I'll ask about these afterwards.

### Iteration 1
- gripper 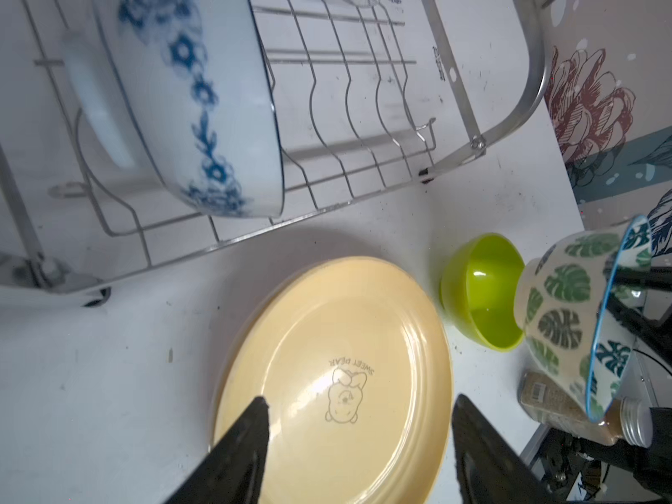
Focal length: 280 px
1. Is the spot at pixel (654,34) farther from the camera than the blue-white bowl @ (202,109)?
Yes
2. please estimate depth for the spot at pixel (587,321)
Estimated at 14.6 centimeters.
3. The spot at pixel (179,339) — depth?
About 20.3 centimeters from the camera.

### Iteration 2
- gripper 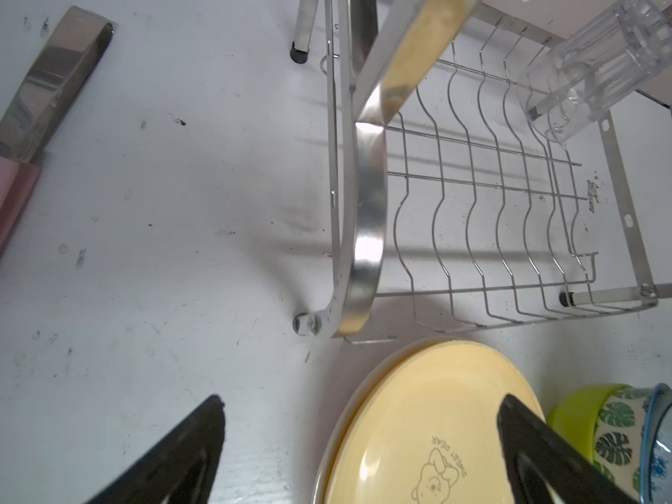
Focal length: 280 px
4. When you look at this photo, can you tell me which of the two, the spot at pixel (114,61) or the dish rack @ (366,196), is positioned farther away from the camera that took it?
The spot at pixel (114,61) is deeper.
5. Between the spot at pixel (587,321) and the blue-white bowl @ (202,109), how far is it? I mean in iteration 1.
~20.7 centimeters

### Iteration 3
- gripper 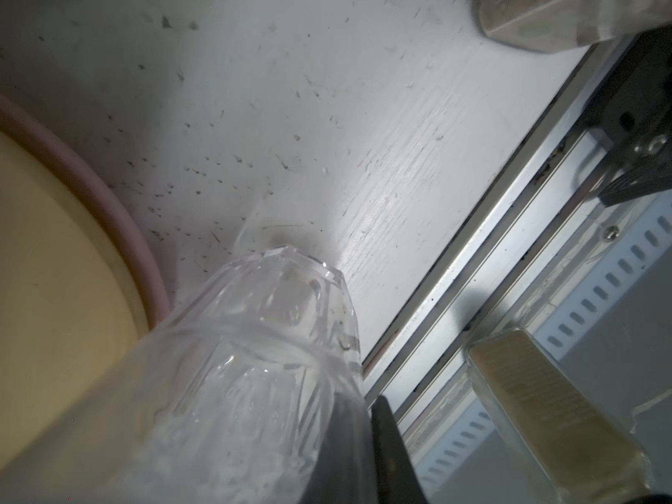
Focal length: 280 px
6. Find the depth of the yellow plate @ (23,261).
Approximately 12.6 centimeters.
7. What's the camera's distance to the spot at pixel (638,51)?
The camera is 12.2 centimeters from the spot at pixel (638,51).
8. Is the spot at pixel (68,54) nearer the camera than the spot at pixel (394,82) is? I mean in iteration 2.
No
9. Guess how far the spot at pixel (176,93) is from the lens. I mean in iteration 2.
22.7 centimeters or so.
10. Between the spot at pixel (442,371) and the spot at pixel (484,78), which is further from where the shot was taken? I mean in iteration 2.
The spot at pixel (484,78) is the farther one.
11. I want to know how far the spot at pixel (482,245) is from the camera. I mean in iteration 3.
It's roughly 16.7 centimeters from the lens.
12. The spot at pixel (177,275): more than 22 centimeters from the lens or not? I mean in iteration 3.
No
